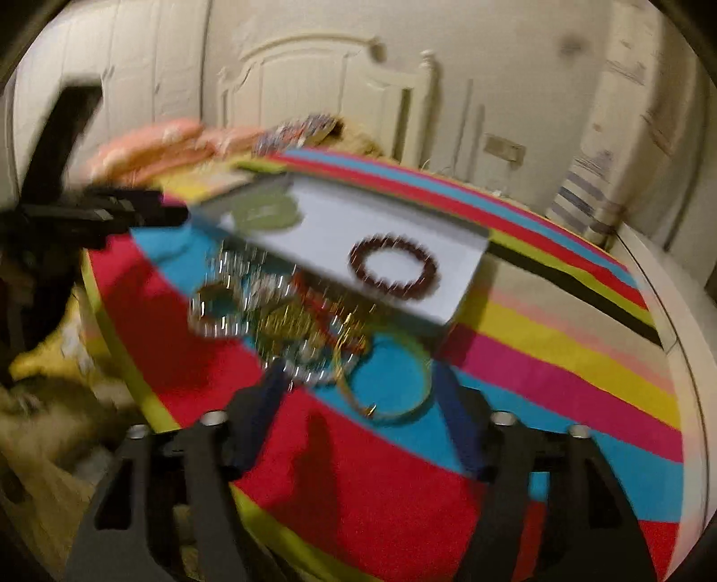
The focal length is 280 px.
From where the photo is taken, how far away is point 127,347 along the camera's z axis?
0.150 m

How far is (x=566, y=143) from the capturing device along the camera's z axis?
0.737m

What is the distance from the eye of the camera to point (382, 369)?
0.548 feet

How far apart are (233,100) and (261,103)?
0.337 m

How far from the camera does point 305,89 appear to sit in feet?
3.798

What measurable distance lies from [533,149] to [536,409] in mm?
1118

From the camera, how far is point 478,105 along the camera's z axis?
860mm

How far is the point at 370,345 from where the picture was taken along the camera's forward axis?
0.178 m

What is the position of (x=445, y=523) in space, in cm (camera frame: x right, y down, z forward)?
(4.1, 11.0, 9.6)

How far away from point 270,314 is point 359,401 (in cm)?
7.5

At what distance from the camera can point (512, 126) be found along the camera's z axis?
83.3 cm

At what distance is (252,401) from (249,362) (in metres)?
0.085

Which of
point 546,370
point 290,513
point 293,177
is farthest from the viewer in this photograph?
point 293,177

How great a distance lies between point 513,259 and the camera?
292 millimetres

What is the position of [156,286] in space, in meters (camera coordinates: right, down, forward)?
(-0.186, -0.010, 0.202)

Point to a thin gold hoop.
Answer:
(395,385)

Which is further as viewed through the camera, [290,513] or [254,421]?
[290,513]

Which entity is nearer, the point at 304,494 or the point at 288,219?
the point at 304,494
